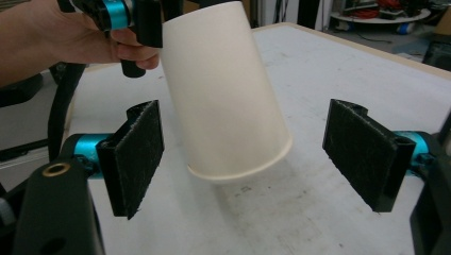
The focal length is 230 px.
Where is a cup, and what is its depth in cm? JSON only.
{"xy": [223, 90], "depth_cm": 13.6}
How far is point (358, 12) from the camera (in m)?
2.54
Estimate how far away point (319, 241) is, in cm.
16.6
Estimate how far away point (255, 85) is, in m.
0.14
